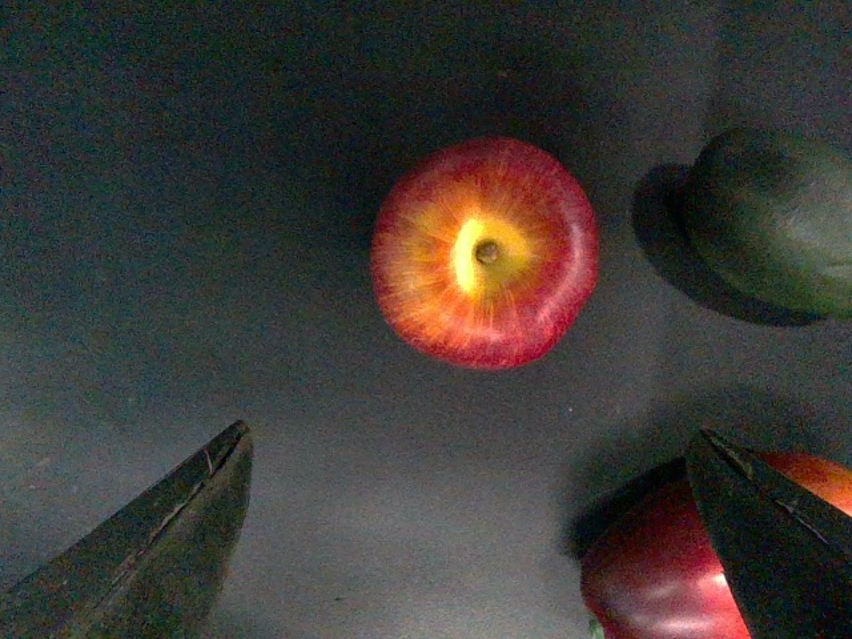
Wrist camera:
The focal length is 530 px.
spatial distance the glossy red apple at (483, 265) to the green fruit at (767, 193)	11.4 cm
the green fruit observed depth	19.4 cm
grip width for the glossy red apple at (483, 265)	7.3 cm
